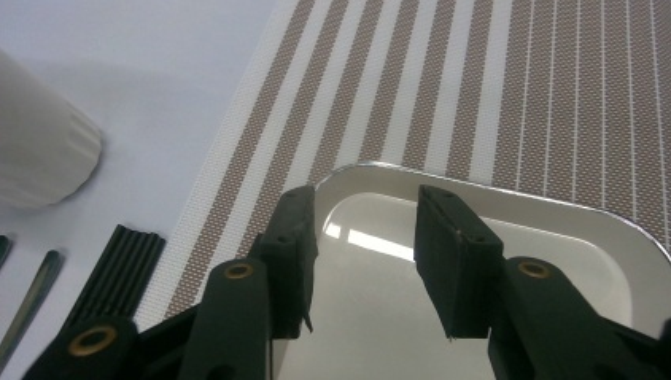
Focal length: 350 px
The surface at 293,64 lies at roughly 21.1 centimetres from the camera.
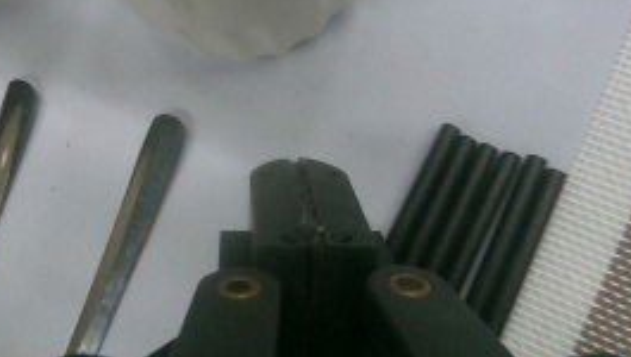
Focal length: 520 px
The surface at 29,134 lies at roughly 13.0 centimetres from the camera.
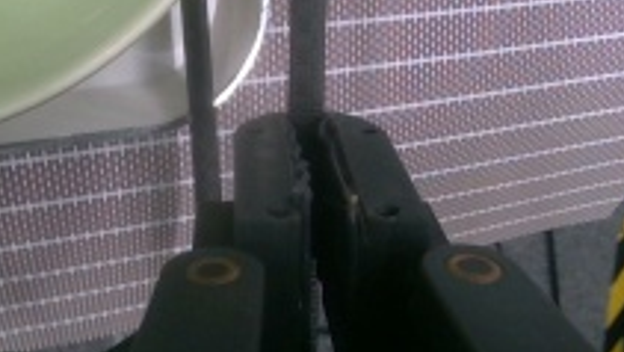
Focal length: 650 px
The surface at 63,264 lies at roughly 17.2 centimetres from the camera.
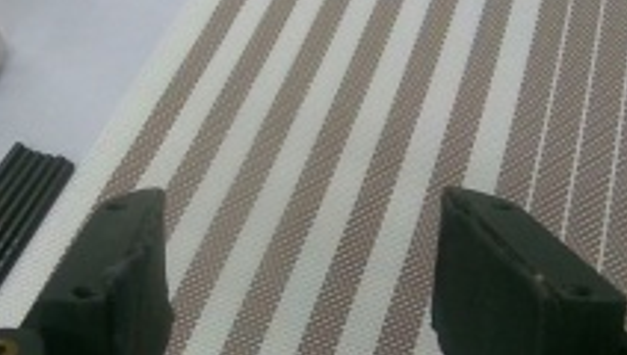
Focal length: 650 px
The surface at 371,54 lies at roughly 27.6 centimetres from the camera.
